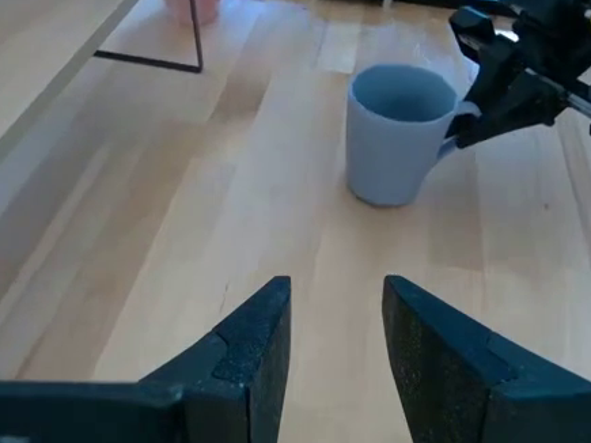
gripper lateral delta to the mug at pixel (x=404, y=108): 8.8 cm to the right
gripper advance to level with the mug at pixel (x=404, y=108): 31.3 cm
